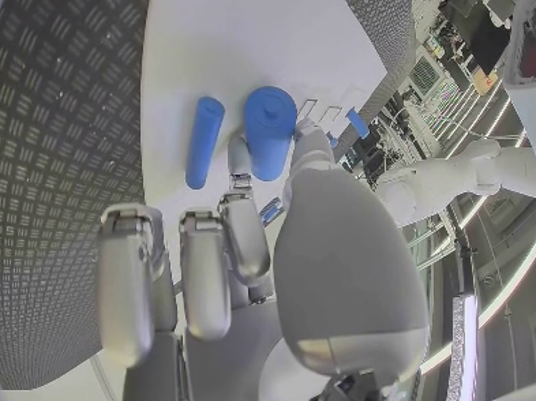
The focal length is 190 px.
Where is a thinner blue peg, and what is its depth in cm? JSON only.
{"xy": [203, 141], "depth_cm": 8.8}
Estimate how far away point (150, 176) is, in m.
0.098
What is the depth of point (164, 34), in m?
0.053
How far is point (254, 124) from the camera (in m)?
0.109
